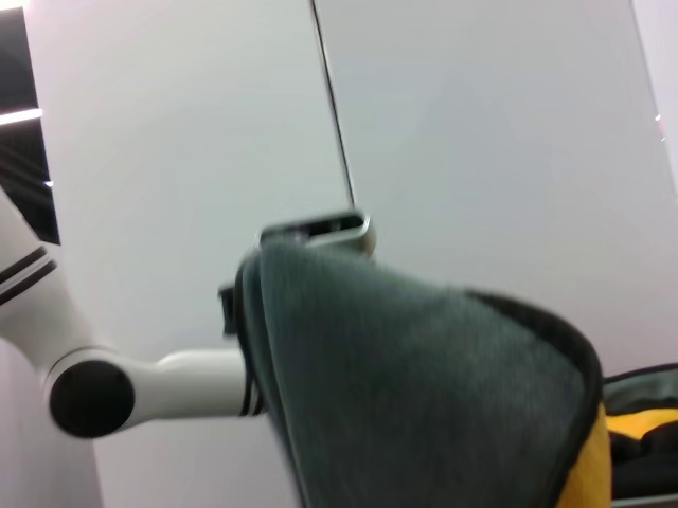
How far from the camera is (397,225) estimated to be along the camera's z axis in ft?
2.647

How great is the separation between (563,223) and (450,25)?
0.941 feet

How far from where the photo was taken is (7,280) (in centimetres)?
46.8

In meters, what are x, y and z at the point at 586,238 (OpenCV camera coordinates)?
(0.295, -0.022, 0.794)

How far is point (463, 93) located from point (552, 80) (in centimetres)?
11.0

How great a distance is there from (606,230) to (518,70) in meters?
0.227

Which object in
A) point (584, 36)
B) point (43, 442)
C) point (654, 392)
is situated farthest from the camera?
point (43, 442)

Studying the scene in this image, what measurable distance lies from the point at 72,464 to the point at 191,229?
2.062 m

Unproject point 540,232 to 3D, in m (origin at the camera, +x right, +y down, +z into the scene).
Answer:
(0.241, -0.030, 0.796)

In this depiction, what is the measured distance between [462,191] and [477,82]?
139 millimetres

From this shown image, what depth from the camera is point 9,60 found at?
338.4 centimetres

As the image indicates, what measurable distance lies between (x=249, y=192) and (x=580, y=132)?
0.421 m

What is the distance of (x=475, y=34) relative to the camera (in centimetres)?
81.5

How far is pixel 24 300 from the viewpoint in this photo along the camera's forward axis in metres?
0.476

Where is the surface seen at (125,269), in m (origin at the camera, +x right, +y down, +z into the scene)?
(-0.285, 0.017, 0.832)

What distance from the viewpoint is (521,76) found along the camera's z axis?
0.808 metres

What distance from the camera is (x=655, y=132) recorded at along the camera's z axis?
0.798 metres

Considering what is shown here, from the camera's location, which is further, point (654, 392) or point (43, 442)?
point (43, 442)

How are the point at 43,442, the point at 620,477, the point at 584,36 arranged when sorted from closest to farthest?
the point at 620,477 → the point at 584,36 → the point at 43,442

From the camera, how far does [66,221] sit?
0.849m

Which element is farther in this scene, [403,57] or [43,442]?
[43,442]

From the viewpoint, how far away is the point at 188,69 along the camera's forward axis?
0.848 meters
